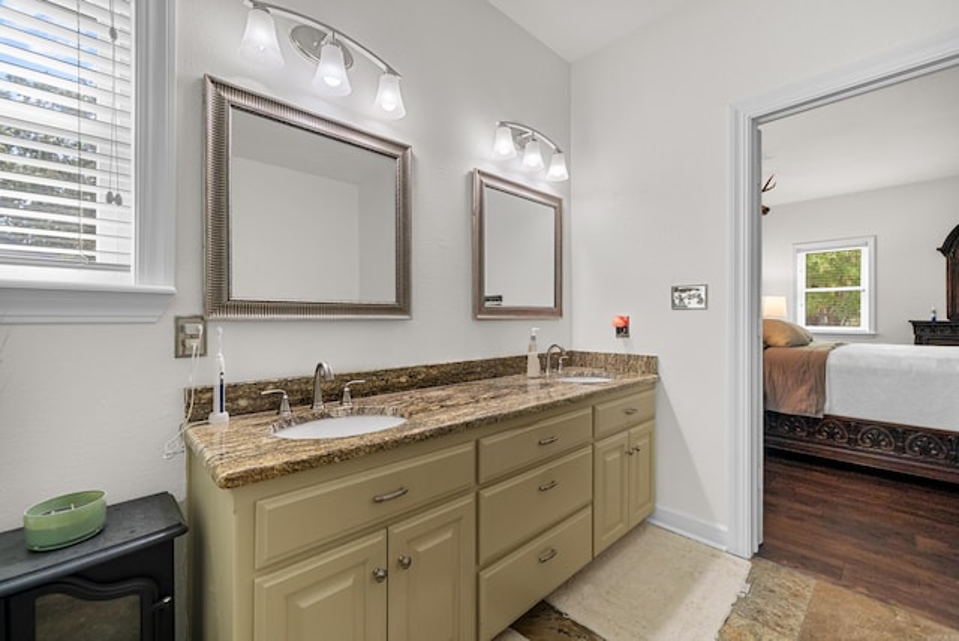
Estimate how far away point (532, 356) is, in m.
2.391
